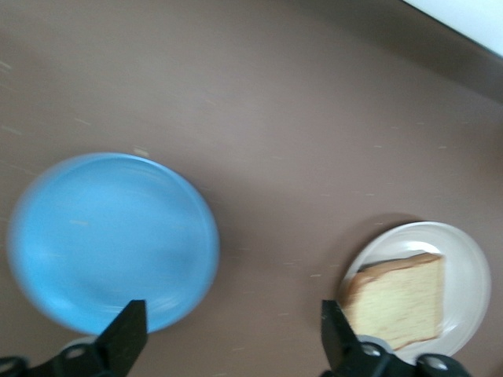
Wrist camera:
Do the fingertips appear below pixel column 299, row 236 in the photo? Yes.
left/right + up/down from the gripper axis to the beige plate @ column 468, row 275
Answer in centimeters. The sideways and vertical offset from the gripper's axis to the beige plate @ column 468, row 275 is 29.6 centimeters to the right and 7.0 centimeters down.
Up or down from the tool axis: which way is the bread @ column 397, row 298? For pointing at the bread @ column 397, row 298, the required vertical shift in gripper coordinates is down.
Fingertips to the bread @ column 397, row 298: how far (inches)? Around 11.0 inches to the bread @ column 397, row 298.
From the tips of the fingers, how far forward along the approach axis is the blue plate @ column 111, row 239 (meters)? 0.169 meters ahead.
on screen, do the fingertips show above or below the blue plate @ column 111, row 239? In the photo, the fingertips are below the blue plate @ column 111, row 239.
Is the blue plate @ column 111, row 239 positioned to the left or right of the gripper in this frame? Left, judging by the image.
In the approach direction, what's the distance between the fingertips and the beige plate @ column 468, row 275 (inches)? Roughly 9.3 inches ahead of the tips.
